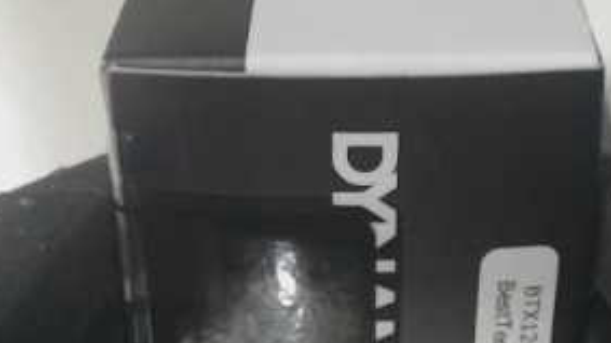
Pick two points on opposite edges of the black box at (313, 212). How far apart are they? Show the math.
Real size ≈ 4.4 cm
Edges: (121, 212), (596, 212)
Size in pixels = 596 - 121 = 475 px
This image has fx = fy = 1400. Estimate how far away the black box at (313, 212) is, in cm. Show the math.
Depth = focal length * real size / size in pixels = 1400 * 4.4 / 475 = 13.0 cm
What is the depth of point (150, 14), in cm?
13.4
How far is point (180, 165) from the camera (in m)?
0.129
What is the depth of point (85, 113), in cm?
26.0
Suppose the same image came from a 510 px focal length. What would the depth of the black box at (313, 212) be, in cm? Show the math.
Depth = focal length * real size / size in pixels = 510 * 4.4 / 475 = 4.7 cm
